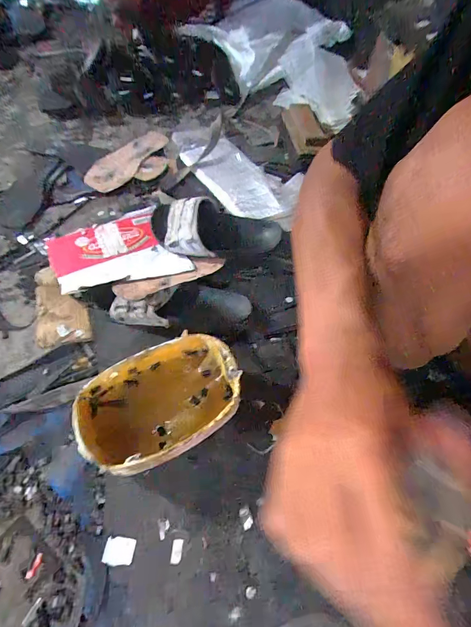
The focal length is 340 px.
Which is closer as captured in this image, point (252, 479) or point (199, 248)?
point (252, 479)

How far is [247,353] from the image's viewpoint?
1.772 feet

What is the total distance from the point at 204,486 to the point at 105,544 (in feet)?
0.436

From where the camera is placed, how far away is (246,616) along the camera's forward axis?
1.230 ft

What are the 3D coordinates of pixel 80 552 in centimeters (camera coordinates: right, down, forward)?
(-18.8, 29.1, 40.7)

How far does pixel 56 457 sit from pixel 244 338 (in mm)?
314

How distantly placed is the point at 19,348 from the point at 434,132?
1.902 feet

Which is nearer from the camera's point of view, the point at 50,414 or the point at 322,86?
the point at 50,414

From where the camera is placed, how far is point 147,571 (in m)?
0.393

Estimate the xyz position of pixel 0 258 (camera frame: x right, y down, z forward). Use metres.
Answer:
(-0.434, -0.102, 0.619)

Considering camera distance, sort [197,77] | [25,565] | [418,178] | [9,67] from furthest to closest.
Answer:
[9,67] → [197,77] → [25,565] → [418,178]

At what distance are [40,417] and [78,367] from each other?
85 millimetres

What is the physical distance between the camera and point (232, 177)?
72.1 cm

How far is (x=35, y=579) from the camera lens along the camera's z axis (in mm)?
394

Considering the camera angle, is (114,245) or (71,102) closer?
(114,245)

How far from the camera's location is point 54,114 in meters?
0.842

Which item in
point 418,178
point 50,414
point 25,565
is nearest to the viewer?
point 418,178

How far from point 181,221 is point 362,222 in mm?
409

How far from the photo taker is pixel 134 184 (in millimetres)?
731

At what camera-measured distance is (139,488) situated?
1.425ft

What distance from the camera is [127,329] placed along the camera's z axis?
536 millimetres

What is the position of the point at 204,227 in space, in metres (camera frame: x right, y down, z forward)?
(-0.054, -0.153, 0.594)

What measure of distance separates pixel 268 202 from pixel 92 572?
65.1 cm
